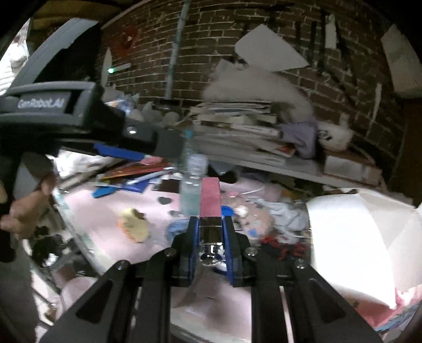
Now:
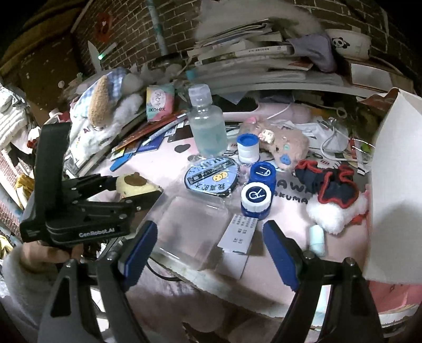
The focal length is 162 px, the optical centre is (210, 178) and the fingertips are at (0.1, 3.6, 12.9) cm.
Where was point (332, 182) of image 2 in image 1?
[288, 255]
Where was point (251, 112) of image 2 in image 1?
[232, 184]
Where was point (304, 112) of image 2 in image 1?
[276, 193]
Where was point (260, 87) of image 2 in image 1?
[245, 164]
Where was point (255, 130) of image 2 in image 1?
[232, 204]
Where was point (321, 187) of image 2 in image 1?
[277, 259]
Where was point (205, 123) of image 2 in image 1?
[194, 188]
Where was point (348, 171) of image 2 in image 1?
[301, 248]
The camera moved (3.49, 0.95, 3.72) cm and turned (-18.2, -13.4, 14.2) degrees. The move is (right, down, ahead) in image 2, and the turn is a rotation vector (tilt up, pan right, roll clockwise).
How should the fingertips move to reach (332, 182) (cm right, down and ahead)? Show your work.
Same point in image 1: (288, 255)
Lens distortion: too large to triangulate
Depth ≈ 11.4 cm
Right of the camera ≈ 10.9 cm
Down from the camera ≈ 0.3 cm
From the fingertips = (right, down, depth) - fingertips = (10.9, 0.3, 11.4) - (0.1, 3.6, 12.9) = (10.8, -3.3, -1.5) cm
Would the fingertips close on that exact spot? no
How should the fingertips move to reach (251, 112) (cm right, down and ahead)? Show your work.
Same point in image 1: (232, 184)
Lens distortion: too large to triangulate
Depth ≈ 27.3 cm
Right of the camera ≈ 7.5 cm
Down from the camera ≈ -12.2 cm
From the fingertips = (right, down, depth) - fingertips = (7.5, -12.2, 27.3) - (0.1, 3.6, 12.9) = (7.4, -15.8, 14.4) cm
Would the fingertips close on that exact spot? no
